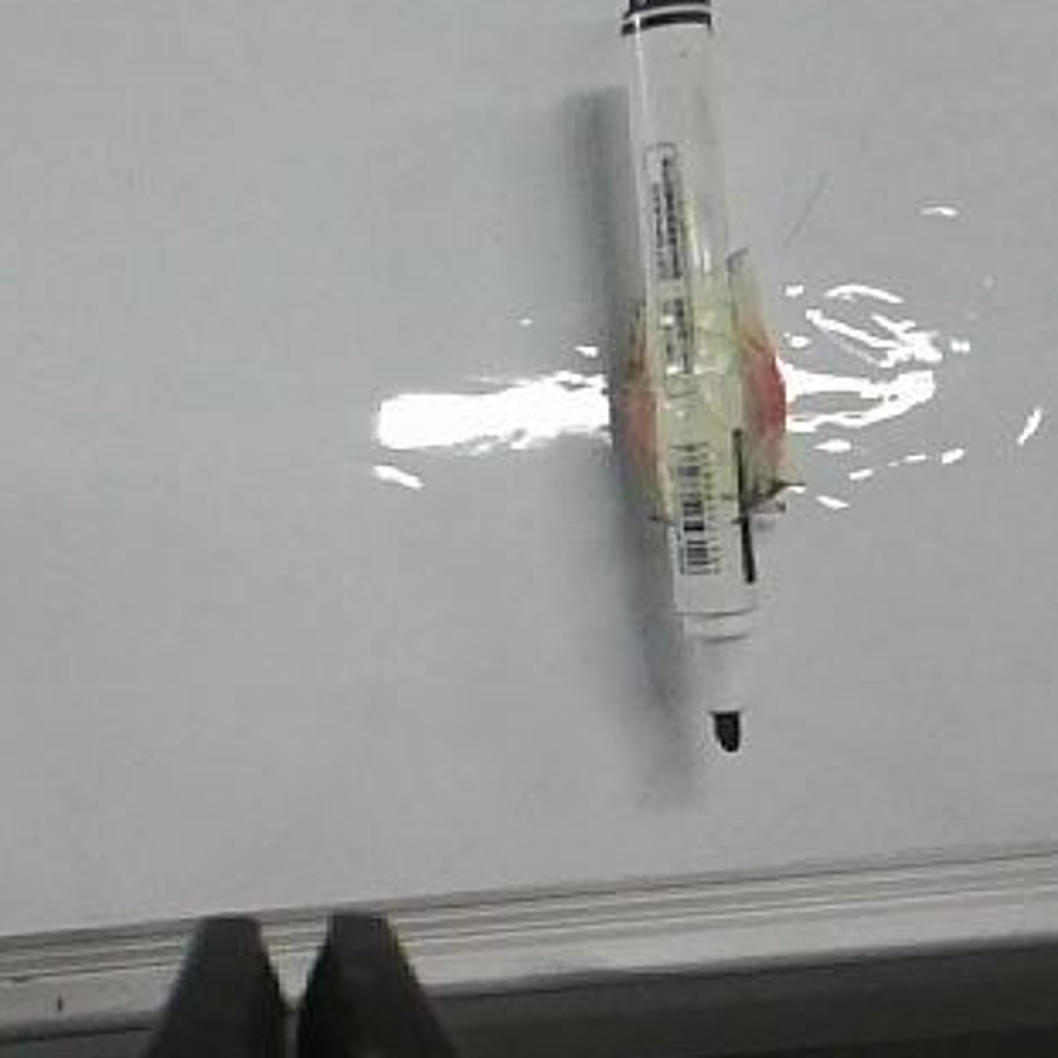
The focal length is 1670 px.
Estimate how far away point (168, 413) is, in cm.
32.0
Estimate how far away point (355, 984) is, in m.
0.103
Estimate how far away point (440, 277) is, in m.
0.319
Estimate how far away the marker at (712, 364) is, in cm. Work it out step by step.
Physical size ≈ 2.6 cm
Endpoints: (627, 364), (773, 364)
Size in pixels = 773 - 627 = 146 px
Depth = focal length × physical size / size in pixels = 1670 × 2.6 / 146 = 29.7 cm
